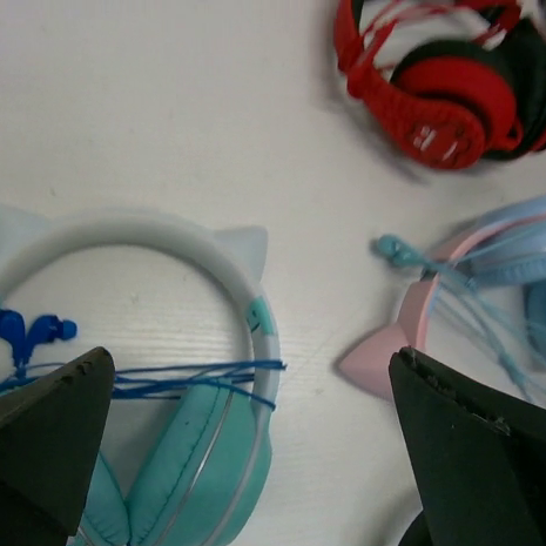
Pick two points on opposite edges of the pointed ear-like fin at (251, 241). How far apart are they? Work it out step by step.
Real size ≈ 2.7 cm
Opposite edges: (237, 256), (265, 229)
Size in pixels = √((265 − 237)² + (256 − 229)²) = 39 px
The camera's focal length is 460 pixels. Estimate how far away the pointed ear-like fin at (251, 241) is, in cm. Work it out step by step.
Distance = focal length × real size / size in pixels = 460 × 2.7 / 39 = 31.8 cm
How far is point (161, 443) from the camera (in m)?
0.214
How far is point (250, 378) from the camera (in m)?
0.282
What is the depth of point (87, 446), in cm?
12.4
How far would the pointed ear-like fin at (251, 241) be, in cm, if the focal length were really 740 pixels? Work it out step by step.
Distance = focal length × real size / size in pixels = 740 × 2.7 / 39 = 51.2 cm
